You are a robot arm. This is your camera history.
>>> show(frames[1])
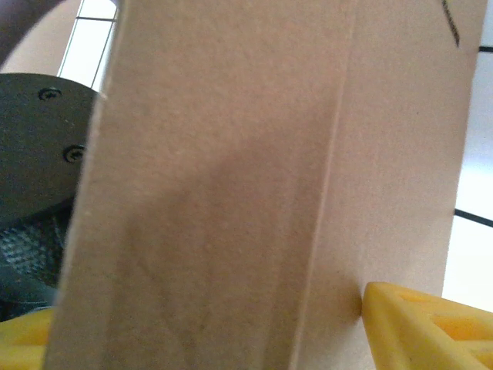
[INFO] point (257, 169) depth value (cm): 6.3
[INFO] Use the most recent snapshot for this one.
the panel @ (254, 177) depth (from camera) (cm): 6.3
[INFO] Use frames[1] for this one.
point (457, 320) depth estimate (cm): 7.0
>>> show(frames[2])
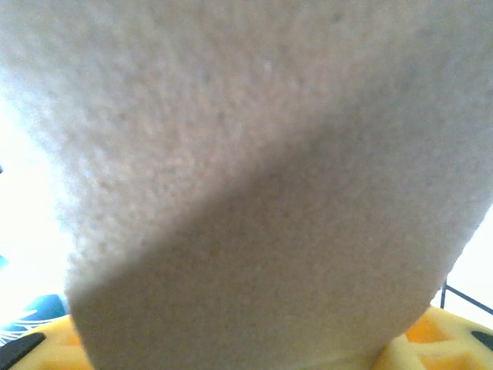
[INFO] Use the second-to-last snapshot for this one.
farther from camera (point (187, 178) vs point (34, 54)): point (34, 54)
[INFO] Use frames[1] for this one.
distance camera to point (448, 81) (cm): 14.7
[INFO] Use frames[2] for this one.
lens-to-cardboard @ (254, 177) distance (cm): 4.7
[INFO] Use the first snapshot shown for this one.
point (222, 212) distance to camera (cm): 5.8
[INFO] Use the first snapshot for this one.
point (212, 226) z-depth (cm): 5.7
